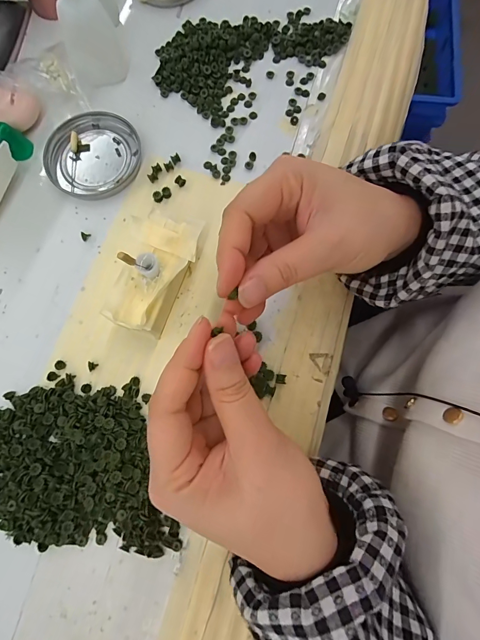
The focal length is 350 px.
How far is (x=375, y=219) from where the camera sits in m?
0.187

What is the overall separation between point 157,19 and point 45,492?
1.353 ft

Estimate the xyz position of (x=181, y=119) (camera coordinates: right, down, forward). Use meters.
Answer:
(-0.052, -0.177, 0.293)

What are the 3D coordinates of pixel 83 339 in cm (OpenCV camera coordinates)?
(-11.7, 1.3, 25.6)

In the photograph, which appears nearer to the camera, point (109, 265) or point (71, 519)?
point (71, 519)

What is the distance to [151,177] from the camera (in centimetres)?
27.7

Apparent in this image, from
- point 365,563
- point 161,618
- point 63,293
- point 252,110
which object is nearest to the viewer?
point 365,563

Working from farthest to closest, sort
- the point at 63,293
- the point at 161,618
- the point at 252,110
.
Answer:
the point at 252,110 > the point at 63,293 > the point at 161,618

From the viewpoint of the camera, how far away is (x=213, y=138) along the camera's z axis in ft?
0.943

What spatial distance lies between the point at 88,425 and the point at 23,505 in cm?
6.2

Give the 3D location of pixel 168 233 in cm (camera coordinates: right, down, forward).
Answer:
(-5.1, -6.1, 23.7)

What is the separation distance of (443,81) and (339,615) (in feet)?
3.546

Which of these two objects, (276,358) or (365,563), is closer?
(365,563)

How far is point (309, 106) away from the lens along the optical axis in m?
0.299

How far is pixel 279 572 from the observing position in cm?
16.7

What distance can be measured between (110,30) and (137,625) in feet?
1.414

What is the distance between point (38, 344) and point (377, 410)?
27.6 cm

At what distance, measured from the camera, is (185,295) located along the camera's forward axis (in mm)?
265

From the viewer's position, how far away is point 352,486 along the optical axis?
0.202 metres

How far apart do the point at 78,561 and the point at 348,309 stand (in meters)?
0.248

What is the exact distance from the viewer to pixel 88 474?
0.749 feet

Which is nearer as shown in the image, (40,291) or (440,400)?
(440,400)

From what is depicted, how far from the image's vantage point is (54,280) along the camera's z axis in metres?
0.264
